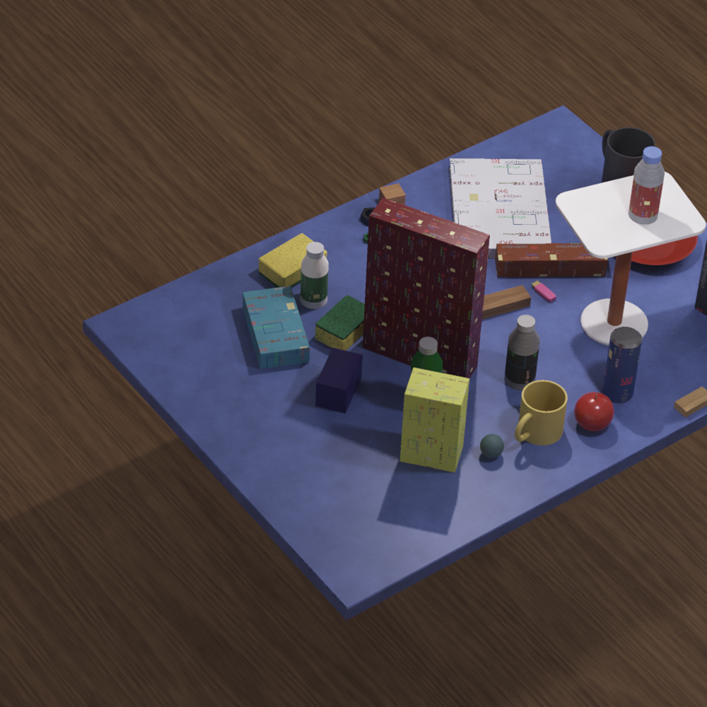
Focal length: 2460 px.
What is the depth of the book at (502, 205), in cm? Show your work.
Real size ≈ 17.5 cm
Opposite edges: (452, 210), (546, 201)
Apparent size = √((546 - 452)² + (210 - 201)²) = 94 px
Depth = focal length · real size / apparent size = 2460 · 17.5 / 94 = 458.0 cm
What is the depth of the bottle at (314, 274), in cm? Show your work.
Real size ≈ 4.7 cm
Opposite edges: (300, 274), (327, 275)
Apparent size = √((327 - 300)² + (275 - 274)²) = 27 px
Depth = focal length · real size / apparent size = 2460 · 4.7 / 27 = 428.2 cm
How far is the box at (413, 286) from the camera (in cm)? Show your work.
Real size ≈ 20.5 cm
Opposite edges: (365, 282), (484, 293)
Apparent size = √((484 - 365)² + (293 - 282)²) = 120 px
Depth = focal length · real size / apparent size = 2460 · 20.5 / 120 = 420.2 cm
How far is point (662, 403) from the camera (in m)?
4.164
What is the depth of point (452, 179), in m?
4.528
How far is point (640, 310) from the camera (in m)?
4.315
